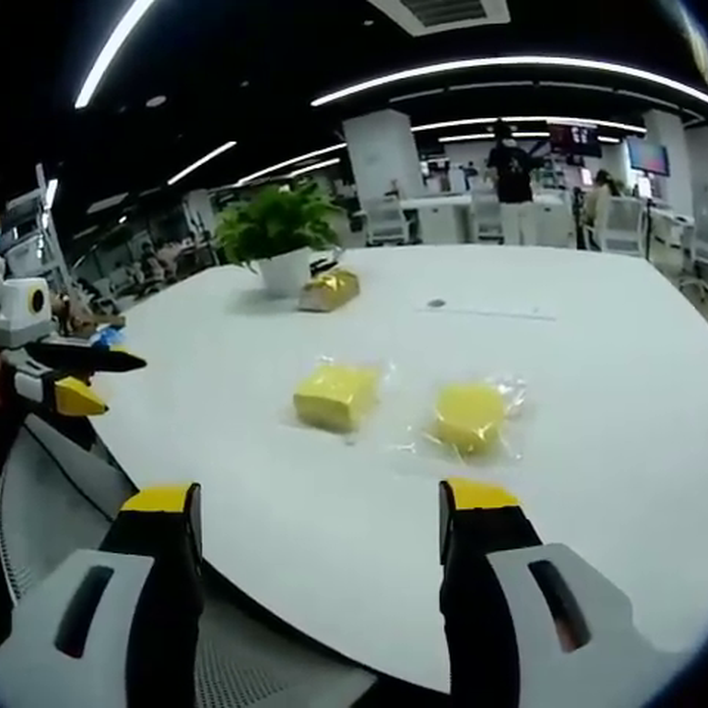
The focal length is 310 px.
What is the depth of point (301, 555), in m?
0.230
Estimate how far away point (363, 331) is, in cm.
58.9
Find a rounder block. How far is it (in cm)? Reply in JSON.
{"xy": [471, 415], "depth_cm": 28.1}
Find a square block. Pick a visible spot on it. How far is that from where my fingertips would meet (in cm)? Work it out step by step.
Where the fingertips would meet: at (344, 476), depth ≈ 12.8 cm
Square block: at (337, 396), depth ≈ 35.9 cm
Ahead = object depth - fingertip depth = 35.9 - 12.8 = 23.1 cm
Right of the fingertips ≈ 1.0 cm
Down from the fingertips ≈ -0.1 cm
Distance = √(ahead² + right² + down²) = √(23.1² + 1.0² + (-0.1)²) = 23.1 cm
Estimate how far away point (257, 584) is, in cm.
20.8
